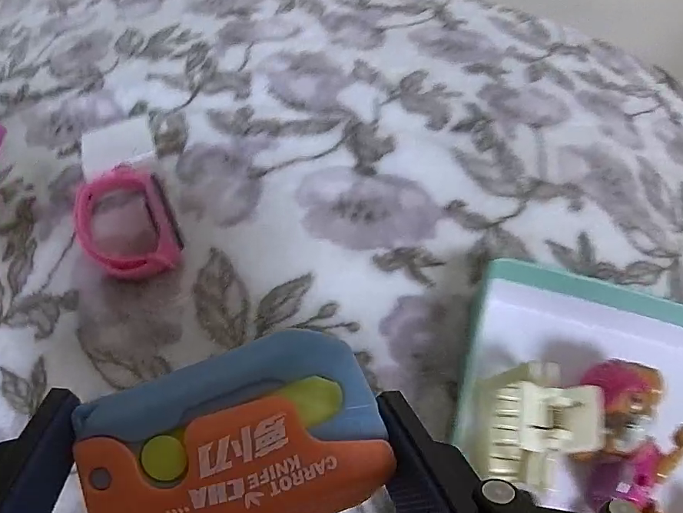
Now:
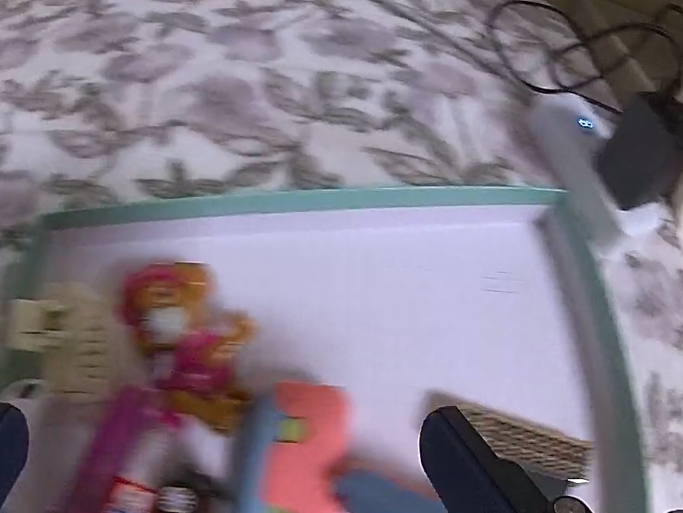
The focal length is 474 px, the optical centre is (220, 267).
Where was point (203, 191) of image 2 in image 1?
[606, 275]
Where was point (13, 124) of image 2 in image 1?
[383, 119]
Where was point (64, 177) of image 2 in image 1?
[467, 207]
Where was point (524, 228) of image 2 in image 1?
out of view
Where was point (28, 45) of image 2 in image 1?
[375, 31]
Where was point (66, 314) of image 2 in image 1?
[566, 410]
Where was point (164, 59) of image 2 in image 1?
[544, 108]
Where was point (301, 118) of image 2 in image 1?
[672, 225]
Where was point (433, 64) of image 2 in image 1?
out of view
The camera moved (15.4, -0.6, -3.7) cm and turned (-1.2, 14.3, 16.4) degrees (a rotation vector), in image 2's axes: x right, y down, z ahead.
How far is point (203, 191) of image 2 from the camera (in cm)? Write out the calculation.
In image 1: (606, 275)
Lens distortion: too large to triangulate
Estimated depth ≈ 26.5 cm
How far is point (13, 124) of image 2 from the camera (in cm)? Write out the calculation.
In image 1: (383, 119)
Lens distortion: too large to triangulate
Estimated depth ≈ 31.1 cm
